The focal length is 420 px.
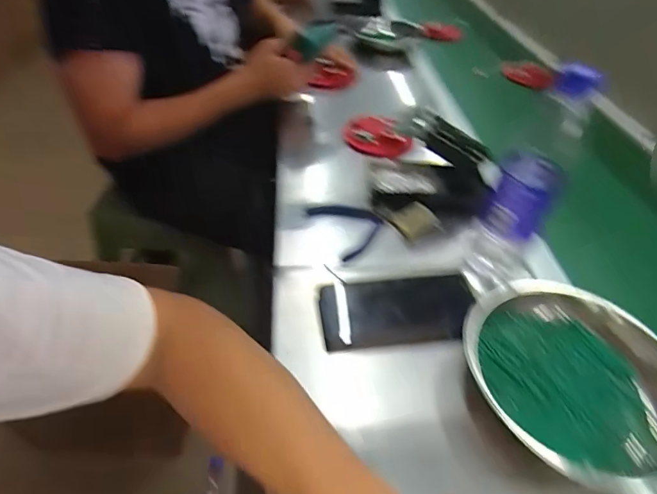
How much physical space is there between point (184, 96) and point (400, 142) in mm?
398

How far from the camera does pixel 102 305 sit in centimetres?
31.1

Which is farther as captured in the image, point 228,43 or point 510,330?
point 228,43

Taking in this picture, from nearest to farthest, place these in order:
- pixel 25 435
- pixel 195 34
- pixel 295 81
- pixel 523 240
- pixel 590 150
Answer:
1. pixel 590 150
2. pixel 523 240
3. pixel 195 34
4. pixel 295 81
5. pixel 25 435

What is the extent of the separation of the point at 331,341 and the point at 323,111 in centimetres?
94.5

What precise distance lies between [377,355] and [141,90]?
68.8 cm

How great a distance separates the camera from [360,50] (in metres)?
1.079

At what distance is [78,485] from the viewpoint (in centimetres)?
99.8

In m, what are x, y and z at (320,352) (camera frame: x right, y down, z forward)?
(-0.008, 0.103, 0.412)

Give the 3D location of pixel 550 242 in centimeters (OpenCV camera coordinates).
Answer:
(24.2, -0.4, 46.1)

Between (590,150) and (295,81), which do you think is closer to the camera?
(590,150)

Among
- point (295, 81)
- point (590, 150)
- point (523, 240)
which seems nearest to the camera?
point (590, 150)

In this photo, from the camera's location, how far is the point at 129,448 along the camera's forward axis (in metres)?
1.035

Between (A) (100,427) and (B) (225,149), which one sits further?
(A) (100,427)

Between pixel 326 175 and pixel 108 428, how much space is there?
820mm

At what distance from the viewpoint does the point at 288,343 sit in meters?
0.412

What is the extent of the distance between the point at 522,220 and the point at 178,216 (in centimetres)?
82.3

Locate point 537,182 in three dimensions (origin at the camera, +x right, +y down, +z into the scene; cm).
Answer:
(20.8, -6.4, 42.0)

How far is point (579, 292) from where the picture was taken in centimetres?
42.0

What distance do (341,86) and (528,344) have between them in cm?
68.3

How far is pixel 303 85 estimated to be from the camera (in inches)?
34.44

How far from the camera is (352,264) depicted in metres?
0.499

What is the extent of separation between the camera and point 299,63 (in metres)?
0.802
